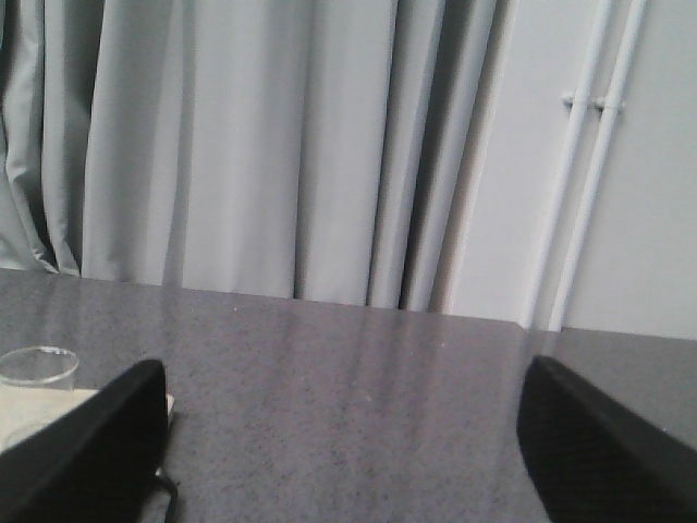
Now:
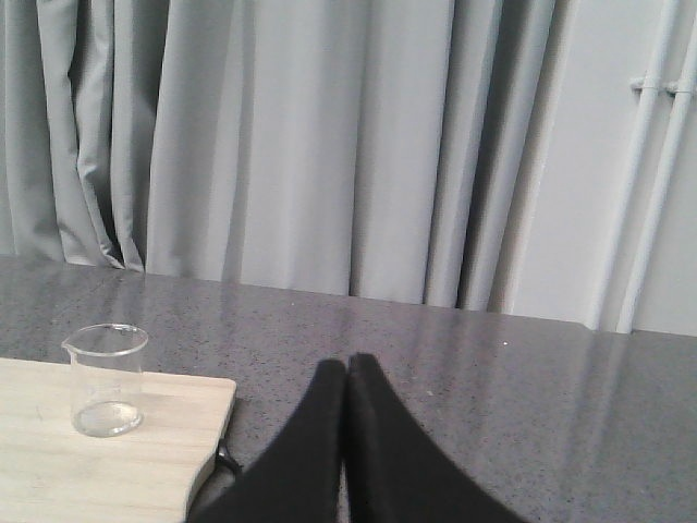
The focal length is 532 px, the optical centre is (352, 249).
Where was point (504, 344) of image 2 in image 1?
[442, 345]
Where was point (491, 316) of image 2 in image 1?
[431, 317]
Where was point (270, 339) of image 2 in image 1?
[211, 347]
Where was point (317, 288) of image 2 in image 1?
[261, 291]
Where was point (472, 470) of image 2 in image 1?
[405, 475]
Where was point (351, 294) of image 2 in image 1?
[295, 295]
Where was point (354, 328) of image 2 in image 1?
[297, 333]
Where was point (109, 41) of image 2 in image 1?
[39, 41]
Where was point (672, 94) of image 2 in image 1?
[600, 108]
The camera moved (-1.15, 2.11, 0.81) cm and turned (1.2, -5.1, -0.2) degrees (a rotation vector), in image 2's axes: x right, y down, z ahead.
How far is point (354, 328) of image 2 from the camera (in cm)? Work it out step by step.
Same point in image 1: (297, 333)
Lens distortion: small
With the camera's turn undone = (297, 333) rotated by (-1.2, 5.1, 0.2) degrees = (344, 344)
Disparity in y = 344 - 328 = 16 px
Pixels from centre = 344 - 249 = 95 px
Depth = (focal length * move down - pixels from centre * move ahead) / disparity = (532 * 2.11 - 95 * 0.81) / 16 = (1122.52 - 76.95) / 16 = 1045.57 / 16 = 65.3 cm
